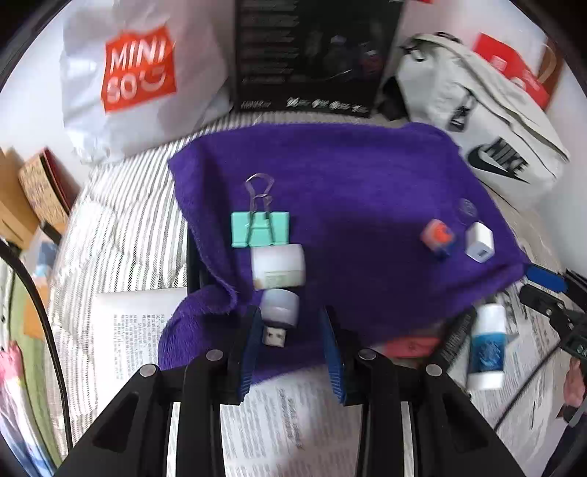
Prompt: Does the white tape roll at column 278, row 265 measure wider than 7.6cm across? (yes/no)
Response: no

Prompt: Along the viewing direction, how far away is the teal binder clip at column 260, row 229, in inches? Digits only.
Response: 6.5

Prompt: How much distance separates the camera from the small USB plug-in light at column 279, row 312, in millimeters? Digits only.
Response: 129

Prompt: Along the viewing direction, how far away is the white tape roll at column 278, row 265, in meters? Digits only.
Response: 0.137

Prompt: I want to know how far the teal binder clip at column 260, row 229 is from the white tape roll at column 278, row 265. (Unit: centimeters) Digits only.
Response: 4.0

